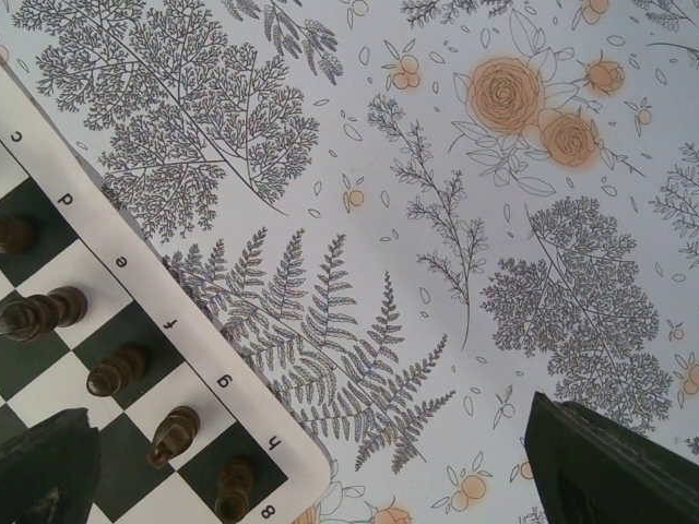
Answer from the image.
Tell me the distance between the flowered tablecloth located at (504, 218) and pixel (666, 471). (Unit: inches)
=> 7.3 inches
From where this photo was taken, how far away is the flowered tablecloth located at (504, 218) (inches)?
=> 9.5 inches
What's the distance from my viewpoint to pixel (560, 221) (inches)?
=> 9.7 inches
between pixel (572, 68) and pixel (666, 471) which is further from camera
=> pixel (572, 68)
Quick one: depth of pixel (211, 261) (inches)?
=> 8.6 inches
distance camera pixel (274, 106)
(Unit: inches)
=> 8.8 inches
